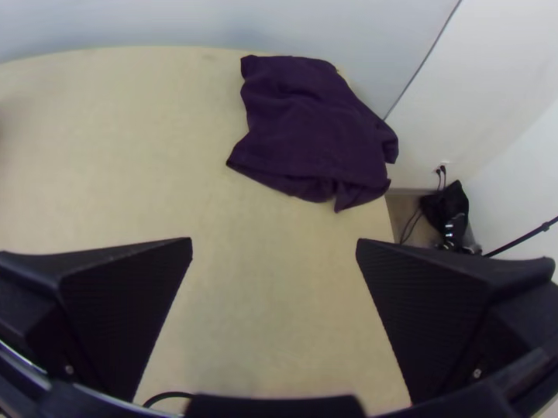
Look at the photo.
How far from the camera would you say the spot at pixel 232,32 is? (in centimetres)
The camera is 52.0 cm from the spot at pixel 232,32.
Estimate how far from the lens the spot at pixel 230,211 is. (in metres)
Roughly 0.350 m.
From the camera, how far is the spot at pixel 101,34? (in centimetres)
I'd estimate 43.7 cm.
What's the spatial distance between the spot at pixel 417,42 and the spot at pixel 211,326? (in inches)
They're about 31.3 in apart.
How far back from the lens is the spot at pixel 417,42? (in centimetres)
I'd say 55.5 cm.
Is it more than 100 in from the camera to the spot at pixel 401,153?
No
